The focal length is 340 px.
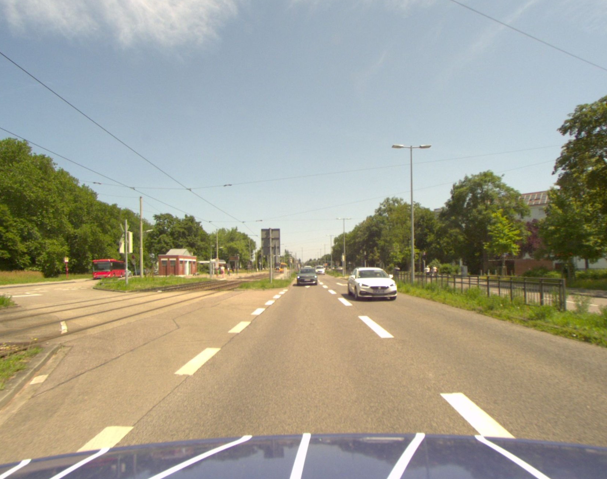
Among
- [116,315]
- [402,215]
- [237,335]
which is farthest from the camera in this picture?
[402,215]

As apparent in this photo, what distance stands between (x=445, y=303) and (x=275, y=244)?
1615 centimetres

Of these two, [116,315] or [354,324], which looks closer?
[354,324]

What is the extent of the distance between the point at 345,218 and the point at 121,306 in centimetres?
4004

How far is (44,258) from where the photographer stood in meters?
53.7

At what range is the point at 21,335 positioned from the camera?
7.96 metres

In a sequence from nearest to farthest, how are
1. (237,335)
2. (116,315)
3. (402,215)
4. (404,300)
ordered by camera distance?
(237,335) → (116,315) → (404,300) → (402,215)

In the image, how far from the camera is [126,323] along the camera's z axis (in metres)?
9.33

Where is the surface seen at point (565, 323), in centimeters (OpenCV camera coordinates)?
(609, 196, 757)

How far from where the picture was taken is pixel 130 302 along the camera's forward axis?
1467 centimetres

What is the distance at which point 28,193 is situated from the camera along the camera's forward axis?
166 ft

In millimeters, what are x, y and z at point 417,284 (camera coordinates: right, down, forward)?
(6864, 2714, 19775)

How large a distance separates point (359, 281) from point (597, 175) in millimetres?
20319

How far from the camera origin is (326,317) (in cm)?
1040

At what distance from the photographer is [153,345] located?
675cm

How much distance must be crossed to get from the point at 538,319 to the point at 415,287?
1133cm

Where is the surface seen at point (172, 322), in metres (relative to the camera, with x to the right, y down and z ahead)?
(-3.70, 2.38, 9.45)

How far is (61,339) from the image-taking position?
7336mm

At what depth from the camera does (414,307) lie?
12.7 metres

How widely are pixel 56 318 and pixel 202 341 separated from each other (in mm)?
6174

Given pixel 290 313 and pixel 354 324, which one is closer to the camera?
pixel 354 324

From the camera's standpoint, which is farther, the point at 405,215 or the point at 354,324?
the point at 405,215

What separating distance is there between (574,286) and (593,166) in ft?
37.0
